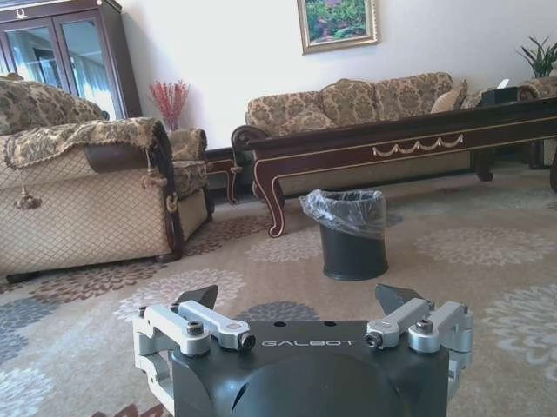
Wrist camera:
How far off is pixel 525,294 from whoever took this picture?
0.88 meters

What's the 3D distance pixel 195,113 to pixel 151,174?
2.51 meters

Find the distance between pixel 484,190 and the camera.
2.16 meters

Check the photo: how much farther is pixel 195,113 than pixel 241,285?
2.48 meters

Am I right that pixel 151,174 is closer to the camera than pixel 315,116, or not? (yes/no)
yes

